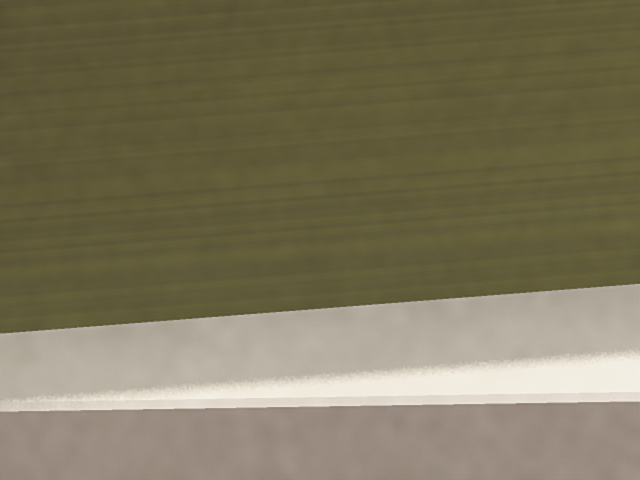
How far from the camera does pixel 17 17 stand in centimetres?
64.7

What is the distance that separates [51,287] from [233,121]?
0.255 feet

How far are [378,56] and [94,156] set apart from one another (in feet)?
0.30

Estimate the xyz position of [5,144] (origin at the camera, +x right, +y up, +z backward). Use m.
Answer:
(-0.094, 0.029, -0.661)

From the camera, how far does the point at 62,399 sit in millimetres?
638

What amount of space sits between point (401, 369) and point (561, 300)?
2.64 inches

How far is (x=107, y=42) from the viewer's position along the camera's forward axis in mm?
651

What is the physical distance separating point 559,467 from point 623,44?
0.425 ft

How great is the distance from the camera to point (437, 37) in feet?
2.15

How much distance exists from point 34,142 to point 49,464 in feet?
0.32

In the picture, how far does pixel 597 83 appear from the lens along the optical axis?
66.5 centimetres

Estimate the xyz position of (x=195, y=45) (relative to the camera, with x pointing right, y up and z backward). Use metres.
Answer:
(-0.037, 0.058, -0.653)

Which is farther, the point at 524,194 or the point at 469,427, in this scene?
the point at 524,194

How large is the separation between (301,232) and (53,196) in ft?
0.25

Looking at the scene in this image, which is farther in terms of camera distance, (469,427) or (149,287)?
(149,287)

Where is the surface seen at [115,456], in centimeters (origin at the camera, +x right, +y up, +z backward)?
(-5.9, -6.3, -64.0)

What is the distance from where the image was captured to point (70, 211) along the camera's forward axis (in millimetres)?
670

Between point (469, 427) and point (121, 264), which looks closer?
point (469, 427)

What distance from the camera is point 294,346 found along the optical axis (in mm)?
663

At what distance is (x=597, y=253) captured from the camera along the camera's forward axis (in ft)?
2.25

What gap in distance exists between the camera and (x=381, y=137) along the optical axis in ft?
2.19
